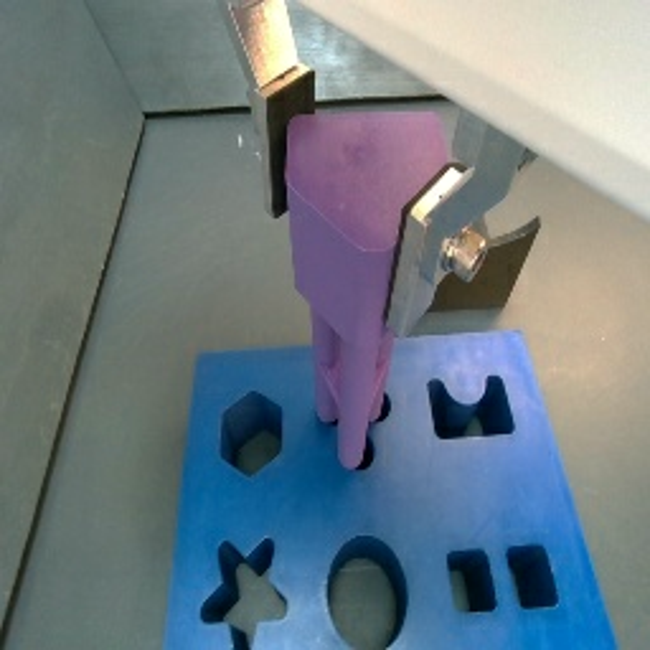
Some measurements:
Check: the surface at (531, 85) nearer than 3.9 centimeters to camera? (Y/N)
N
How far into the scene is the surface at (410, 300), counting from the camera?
Approx. 13.0 centimeters
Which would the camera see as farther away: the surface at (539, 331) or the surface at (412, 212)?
The surface at (539, 331)
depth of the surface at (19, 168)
Approx. 31.9 centimeters
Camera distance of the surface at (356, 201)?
Approx. 13.0 centimeters
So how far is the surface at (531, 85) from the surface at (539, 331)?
Approx. 31.4 centimeters
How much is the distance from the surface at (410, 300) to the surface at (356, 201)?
Approx. 3.0 centimeters
